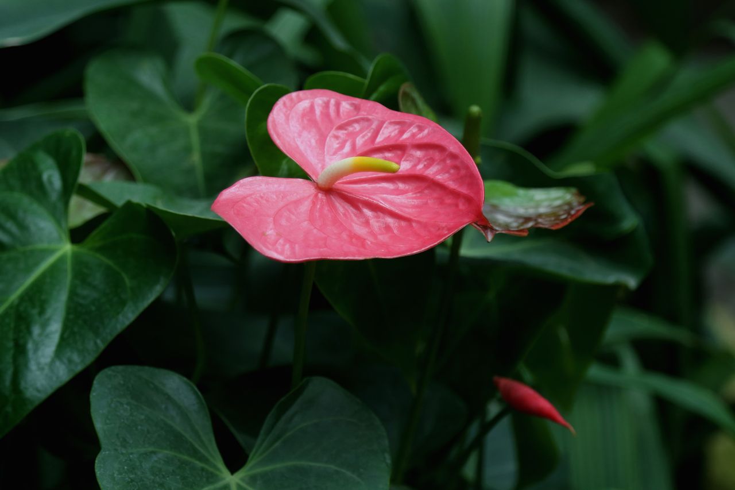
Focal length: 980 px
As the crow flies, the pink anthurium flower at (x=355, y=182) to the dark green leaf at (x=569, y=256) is 0.149 m.
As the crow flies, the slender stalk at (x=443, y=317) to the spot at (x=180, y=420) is 0.131 m.
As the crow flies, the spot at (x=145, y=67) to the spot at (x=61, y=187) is 0.170 m.
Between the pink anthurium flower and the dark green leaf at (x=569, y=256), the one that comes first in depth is the pink anthurium flower.
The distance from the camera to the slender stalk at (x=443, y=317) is 0.462 m.
